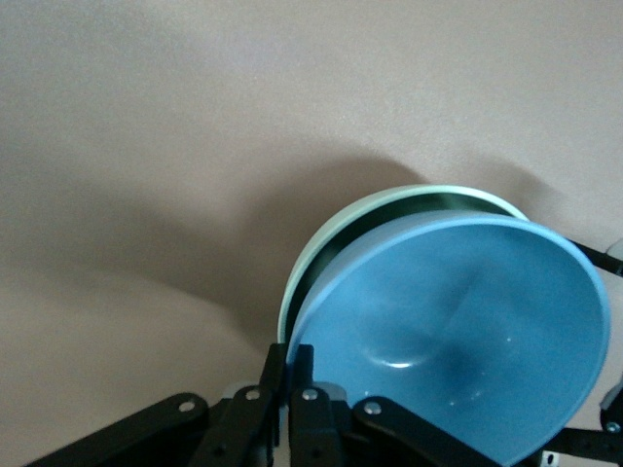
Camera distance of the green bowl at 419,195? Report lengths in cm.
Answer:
18.5
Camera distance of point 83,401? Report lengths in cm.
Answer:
21.4
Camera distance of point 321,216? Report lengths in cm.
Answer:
20.2
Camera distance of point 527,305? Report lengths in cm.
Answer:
17.4
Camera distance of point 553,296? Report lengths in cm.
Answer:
16.2
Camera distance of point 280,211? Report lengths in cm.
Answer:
19.7
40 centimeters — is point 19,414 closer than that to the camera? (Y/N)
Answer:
Y
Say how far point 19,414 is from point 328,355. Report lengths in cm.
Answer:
17.8
